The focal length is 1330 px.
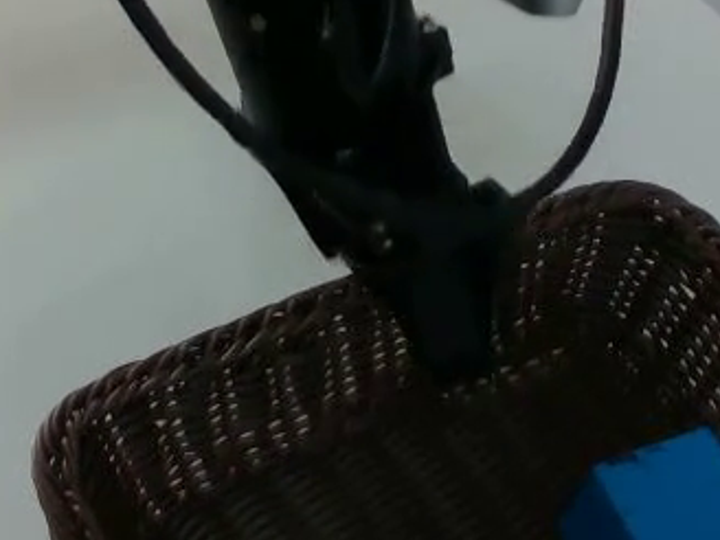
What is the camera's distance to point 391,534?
0.52 metres

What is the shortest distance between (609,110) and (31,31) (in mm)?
296

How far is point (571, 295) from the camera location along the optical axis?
1.916ft

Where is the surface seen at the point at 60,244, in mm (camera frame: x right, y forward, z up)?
(-135, 599, 12)

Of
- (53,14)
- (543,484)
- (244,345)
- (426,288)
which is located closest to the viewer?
(426,288)

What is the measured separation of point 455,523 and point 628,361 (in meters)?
0.12

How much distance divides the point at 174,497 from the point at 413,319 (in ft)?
0.44

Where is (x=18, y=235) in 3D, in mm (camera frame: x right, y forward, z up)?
(-154, 599, 16)

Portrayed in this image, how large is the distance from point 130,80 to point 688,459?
33.8 cm

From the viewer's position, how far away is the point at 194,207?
624 millimetres

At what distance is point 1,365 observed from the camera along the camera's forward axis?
554mm

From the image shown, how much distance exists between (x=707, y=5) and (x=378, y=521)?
0.39 meters

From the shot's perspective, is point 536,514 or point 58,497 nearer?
point 58,497

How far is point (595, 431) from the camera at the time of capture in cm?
55.9

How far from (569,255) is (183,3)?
0.26 meters

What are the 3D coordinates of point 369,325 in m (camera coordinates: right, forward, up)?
(0.004, 0.521, -0.022)

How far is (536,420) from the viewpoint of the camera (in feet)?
1.83

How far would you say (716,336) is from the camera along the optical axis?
55.5 cm

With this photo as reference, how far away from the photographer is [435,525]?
0.52 m

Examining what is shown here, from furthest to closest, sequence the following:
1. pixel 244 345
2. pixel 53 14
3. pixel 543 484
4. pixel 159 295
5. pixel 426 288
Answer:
1. pixel 53 14
2. pixel 159 295
3. pixel 543 484
4. pixel 244 345
5. pixel 426 288

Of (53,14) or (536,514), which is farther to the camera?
(53,14)

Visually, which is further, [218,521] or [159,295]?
[159,295]

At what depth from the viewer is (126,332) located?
573mm
